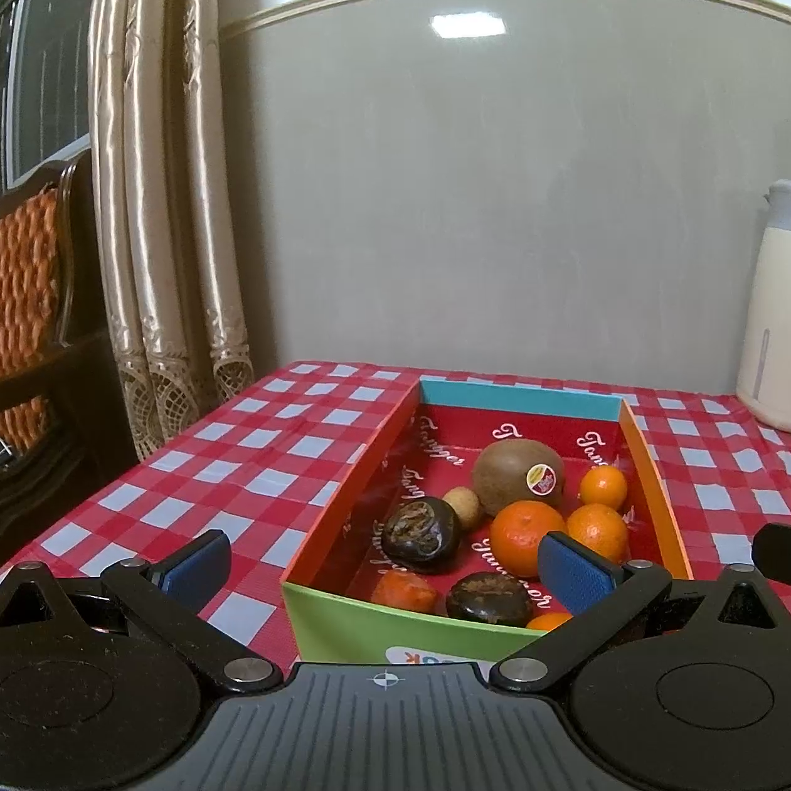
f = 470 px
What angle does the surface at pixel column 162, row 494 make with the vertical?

90 degrees.

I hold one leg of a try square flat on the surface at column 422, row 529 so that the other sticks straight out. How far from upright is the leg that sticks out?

34 degrees.

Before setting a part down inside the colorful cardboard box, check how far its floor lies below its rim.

5.6cm.

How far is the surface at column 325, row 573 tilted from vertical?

4 degrees.

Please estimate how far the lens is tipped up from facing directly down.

68 degrees.

